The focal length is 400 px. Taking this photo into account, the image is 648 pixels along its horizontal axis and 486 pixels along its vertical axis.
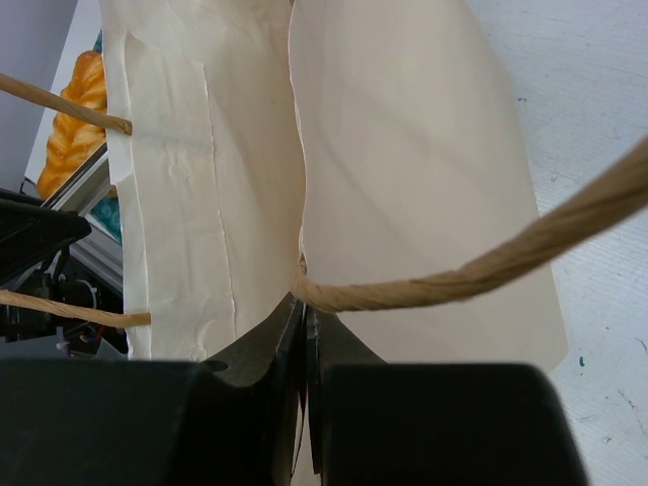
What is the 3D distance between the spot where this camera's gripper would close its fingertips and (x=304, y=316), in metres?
0.037

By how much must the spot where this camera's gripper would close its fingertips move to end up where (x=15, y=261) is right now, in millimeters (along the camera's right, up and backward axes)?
(-200, 8, -113)

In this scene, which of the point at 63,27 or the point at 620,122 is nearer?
the point at 620,122

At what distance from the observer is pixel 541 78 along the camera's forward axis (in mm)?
352

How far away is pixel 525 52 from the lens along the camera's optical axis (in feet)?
1.173

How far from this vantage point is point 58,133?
56.3cm

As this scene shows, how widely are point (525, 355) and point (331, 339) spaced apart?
0.312 meters

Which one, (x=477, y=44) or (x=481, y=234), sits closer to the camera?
(x=481, y=234)

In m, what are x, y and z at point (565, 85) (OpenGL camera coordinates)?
(0.212, 0.143, -0.344)

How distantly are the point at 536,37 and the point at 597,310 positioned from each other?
247mm

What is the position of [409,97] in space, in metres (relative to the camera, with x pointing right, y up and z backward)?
(0.074, 0.132, -0.345)

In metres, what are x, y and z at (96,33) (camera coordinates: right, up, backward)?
(-0.352, 0.333, -0.606)

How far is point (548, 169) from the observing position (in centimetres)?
34.8

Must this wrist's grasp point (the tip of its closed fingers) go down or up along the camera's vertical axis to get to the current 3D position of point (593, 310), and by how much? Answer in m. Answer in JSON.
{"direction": "down", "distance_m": 0.035}

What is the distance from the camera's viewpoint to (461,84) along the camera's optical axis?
0.354 metres

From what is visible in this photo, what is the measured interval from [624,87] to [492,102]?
0.333 ft

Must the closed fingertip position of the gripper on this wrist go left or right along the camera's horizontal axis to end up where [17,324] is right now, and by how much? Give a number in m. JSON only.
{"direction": "left", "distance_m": 0.352}

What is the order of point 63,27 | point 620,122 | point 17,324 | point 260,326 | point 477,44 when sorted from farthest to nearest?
point 63,27 > point 17,324 > point 477,44 > point 620,122 > point 260,326

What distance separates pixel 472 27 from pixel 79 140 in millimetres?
513

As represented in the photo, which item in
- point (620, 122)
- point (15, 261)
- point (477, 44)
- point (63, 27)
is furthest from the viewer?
point (63, 27)

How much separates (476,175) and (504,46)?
0.130 metres

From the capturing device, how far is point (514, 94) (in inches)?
14.20

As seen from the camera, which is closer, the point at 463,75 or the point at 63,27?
the point at 463,75

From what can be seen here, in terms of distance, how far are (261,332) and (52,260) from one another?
636 mm

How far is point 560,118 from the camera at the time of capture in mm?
345

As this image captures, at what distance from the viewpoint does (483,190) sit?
34.6 centimetres

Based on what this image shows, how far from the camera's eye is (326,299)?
0.391 ft
